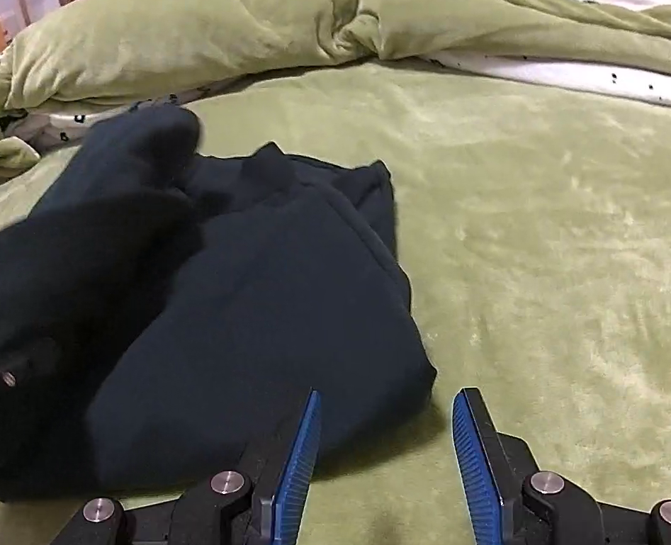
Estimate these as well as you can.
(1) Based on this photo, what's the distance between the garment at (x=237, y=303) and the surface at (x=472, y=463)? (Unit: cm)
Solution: approx. 18.3 centimeters
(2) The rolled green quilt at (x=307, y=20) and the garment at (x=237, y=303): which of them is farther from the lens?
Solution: the rolled green quilt
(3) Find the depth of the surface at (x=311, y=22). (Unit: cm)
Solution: approx. 61.5 centimeters
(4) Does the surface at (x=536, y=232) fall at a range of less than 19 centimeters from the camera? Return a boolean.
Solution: false
